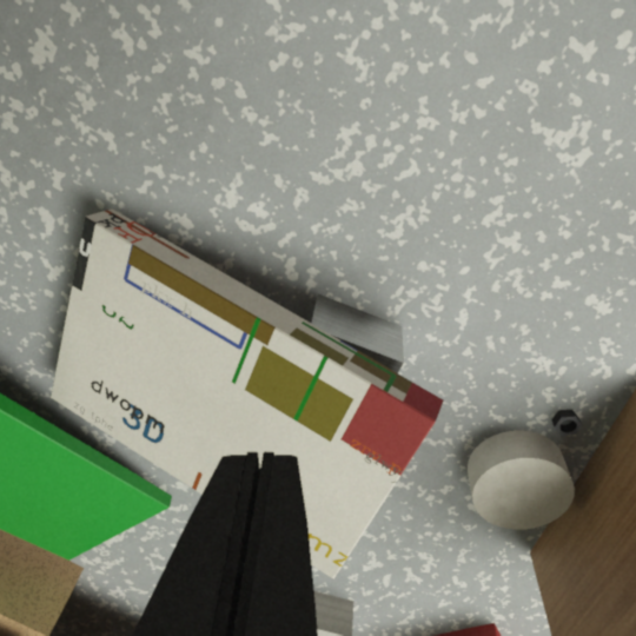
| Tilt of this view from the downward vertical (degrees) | 30 |
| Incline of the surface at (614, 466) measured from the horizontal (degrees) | 90 |
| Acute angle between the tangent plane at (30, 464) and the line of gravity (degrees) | 78 |
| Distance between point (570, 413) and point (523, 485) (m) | 0.035 |
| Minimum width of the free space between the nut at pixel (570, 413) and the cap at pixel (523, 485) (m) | 0.006 |
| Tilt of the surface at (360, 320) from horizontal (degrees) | 90 |
